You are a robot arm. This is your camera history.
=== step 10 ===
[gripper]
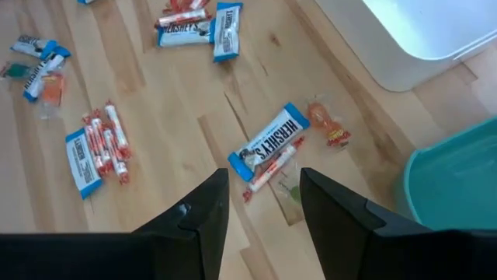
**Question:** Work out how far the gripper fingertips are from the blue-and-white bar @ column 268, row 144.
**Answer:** Approx. 15.9 centimetres

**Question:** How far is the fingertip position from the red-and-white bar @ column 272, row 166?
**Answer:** Approx. 15.5 centimetres

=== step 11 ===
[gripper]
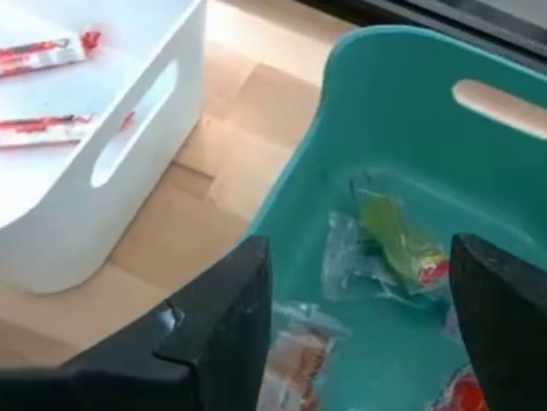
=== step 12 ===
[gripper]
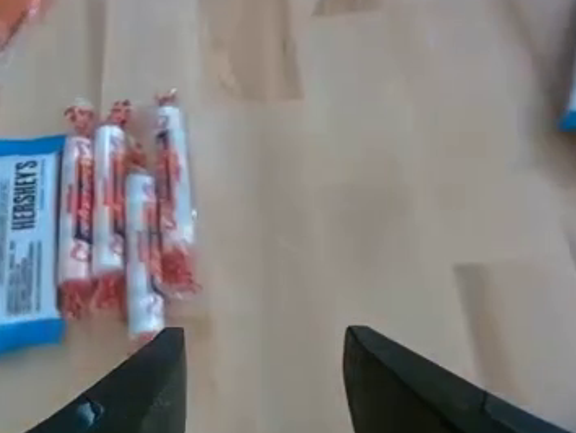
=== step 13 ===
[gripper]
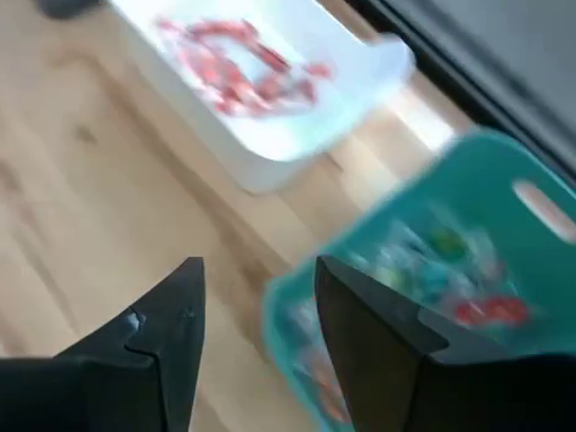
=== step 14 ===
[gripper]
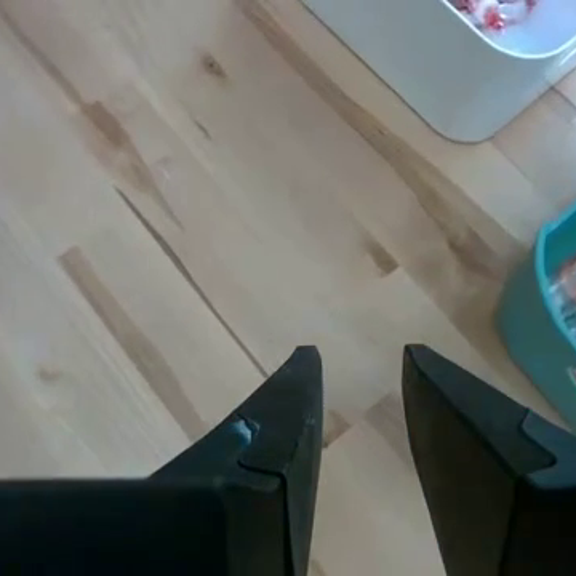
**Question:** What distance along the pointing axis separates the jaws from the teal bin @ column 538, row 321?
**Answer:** Approx. 8.8 centimetres

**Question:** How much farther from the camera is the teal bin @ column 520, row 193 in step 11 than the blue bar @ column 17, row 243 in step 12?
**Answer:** 4.3 centimetres

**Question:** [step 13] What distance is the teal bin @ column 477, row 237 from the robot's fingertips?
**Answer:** Approx. 25.4 centimetres

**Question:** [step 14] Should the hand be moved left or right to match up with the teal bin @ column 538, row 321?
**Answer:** Right

